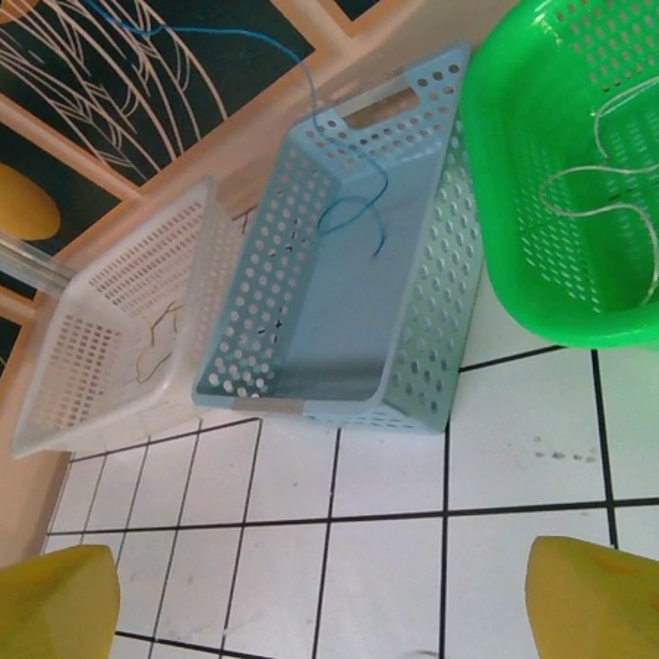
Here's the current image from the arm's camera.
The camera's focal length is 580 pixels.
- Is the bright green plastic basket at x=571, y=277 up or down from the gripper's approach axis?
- Move the gripper down.
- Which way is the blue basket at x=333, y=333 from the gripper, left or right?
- The answer is right.
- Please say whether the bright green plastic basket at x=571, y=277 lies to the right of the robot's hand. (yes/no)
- yes
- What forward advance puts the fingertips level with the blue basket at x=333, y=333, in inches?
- 15.9 in forward.
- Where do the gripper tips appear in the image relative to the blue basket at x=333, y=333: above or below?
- The gripper tips appear below the blue basket at x=333, y=333 in the image.
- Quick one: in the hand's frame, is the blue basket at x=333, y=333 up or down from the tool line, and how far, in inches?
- Shift 5.4 in down.
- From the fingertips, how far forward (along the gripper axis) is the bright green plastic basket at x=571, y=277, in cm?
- Estimated 24.4 cm.
